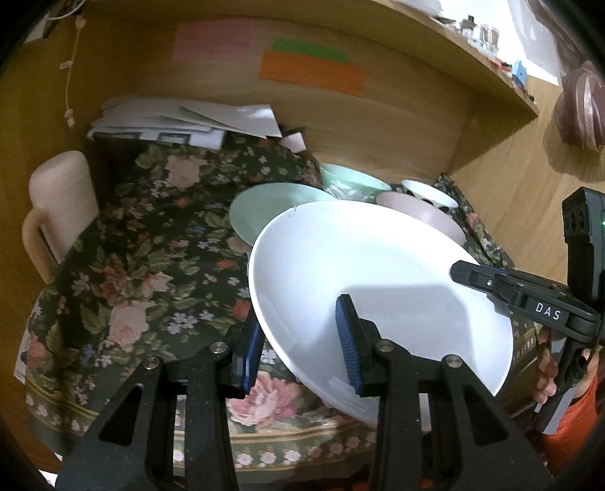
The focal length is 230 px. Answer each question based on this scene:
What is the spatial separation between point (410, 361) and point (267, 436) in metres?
0.141

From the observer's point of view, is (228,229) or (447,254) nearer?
(447,254)

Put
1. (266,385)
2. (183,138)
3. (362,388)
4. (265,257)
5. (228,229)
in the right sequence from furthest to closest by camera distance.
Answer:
(228,229)
(183,138)
(266,385)
(265,257)
(362,388)

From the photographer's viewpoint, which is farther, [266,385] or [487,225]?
[487,225]

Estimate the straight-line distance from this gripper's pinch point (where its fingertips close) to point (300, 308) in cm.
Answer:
1.0

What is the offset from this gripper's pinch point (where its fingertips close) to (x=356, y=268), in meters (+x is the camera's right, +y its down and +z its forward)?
(0.039, -0.017, 0.032)

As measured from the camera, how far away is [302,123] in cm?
42.7

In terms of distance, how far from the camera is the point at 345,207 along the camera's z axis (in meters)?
0.191

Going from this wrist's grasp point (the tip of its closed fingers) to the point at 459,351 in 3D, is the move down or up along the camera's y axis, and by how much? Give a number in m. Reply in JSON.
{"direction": "down", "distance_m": 0.038}

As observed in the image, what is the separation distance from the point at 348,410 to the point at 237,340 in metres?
0.051

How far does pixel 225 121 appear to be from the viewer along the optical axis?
274mm

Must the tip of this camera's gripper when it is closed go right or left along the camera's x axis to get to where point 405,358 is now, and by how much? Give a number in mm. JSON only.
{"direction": "right", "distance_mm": 36}

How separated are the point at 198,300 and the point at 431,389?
0.206 metres

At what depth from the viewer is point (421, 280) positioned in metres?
0.166

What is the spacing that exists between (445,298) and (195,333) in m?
0.210

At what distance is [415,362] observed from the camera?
0.070m

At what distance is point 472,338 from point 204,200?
14.81 inches

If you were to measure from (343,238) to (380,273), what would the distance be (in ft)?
0.131

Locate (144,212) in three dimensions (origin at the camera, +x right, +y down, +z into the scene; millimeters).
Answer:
(-237, -46, 289)

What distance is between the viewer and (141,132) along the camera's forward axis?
21.9cm

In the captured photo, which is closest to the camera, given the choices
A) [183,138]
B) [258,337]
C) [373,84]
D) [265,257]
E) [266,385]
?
[258,337]

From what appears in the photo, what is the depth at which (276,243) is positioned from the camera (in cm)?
14.2

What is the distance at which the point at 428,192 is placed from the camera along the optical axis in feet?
1.670

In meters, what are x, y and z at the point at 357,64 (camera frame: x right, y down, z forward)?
(0.111, -0.357, 0.352)

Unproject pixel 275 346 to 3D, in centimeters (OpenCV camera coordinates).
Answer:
(-1.1, 4.2, 8.8)

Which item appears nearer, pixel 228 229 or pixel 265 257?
pixel 265 257

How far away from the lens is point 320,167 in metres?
0.410
